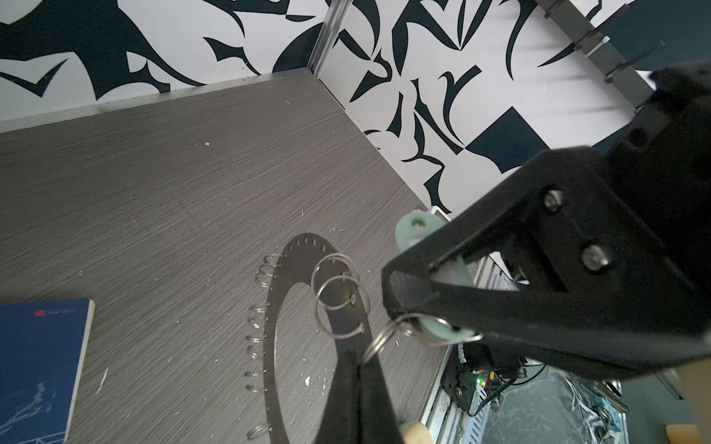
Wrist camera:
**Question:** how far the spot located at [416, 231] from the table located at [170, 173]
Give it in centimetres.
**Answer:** 47.2 centimetres.

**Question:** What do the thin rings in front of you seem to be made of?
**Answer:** Shiny metal wire

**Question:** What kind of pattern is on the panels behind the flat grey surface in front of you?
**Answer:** The panels have bold, dark curved and angular shapes on a white background.

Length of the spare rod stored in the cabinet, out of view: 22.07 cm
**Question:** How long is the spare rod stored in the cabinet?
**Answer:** The spare rod stored in the cabinet is 22.07 cm long.

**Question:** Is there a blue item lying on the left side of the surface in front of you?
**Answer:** Yes, a flat blue item is lying on the left side of the surface.

